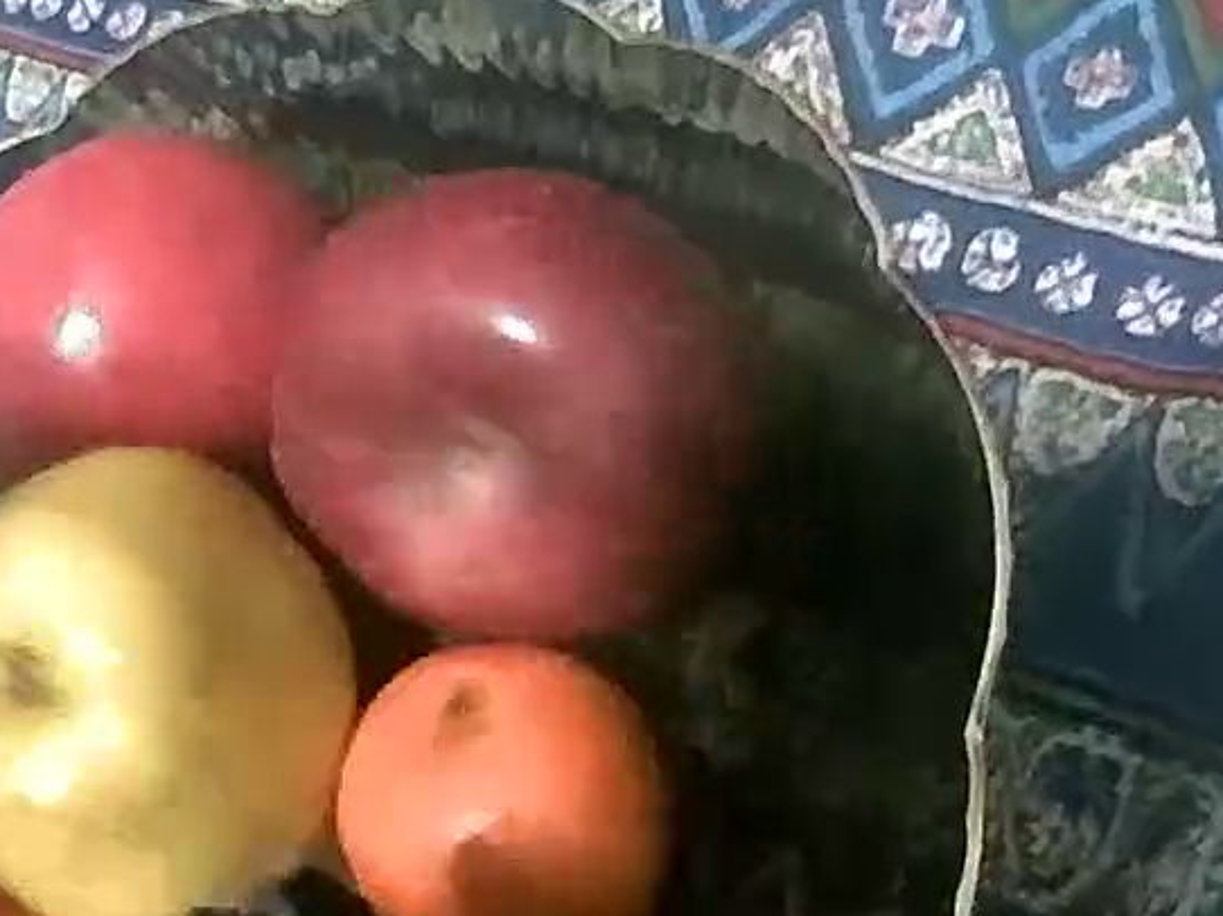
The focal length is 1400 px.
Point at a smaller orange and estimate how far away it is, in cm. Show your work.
Location: (504, 802)
Edge pixels: (337, 813), (669, 813)
Size in pixels = 669 − 337 = 332 px
Actual size ≈ 4.4 cm
Depth = focal length × actual size ÷ size in pixels = 1400 × 4.4 ÷ 332 = 18.6 cm
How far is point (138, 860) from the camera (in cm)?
17.2
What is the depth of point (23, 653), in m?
0.17
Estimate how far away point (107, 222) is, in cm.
20.8
